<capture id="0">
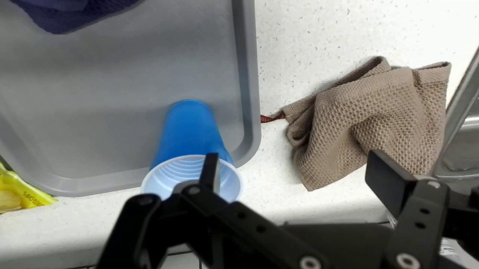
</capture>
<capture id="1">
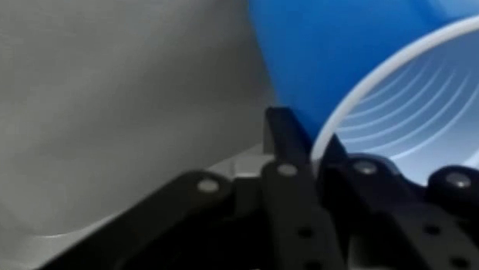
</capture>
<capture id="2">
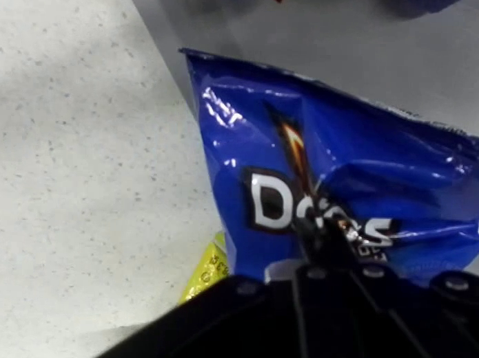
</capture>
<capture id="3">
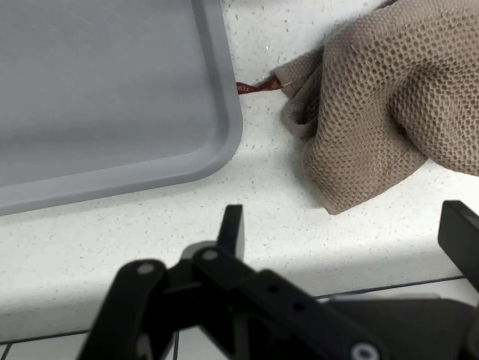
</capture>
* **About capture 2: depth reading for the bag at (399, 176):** 15 centimeters.
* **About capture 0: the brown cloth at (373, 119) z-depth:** 35 centimeters.
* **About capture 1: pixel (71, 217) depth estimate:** 32 centimeters.
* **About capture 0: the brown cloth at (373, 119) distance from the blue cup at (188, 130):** 23 centimeters.
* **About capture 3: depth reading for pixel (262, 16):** 27 centimeters.
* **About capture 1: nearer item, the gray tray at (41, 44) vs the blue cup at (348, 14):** The blue cup.
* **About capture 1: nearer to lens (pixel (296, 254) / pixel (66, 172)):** Pixel (296, 254).
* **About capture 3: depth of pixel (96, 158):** 33 centimeters.
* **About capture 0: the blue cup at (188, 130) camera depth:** 26 centimeters.
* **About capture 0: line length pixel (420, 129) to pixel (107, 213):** 47 centimeters.
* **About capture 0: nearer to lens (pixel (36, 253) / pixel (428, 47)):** Pixel (428, 47).
